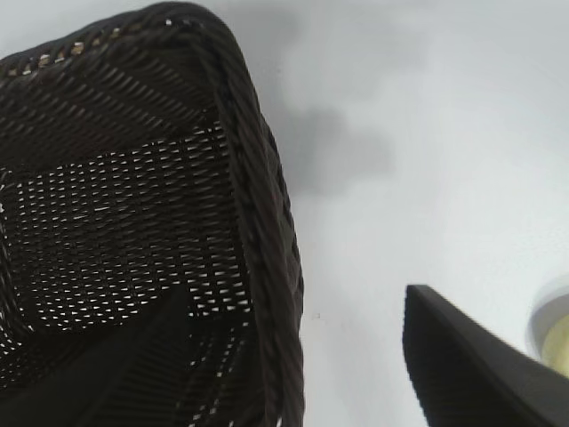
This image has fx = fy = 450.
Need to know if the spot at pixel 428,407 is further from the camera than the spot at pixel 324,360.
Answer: No.
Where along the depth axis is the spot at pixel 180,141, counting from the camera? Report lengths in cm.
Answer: 32.9
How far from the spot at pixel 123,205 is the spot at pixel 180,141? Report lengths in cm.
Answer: 6.7
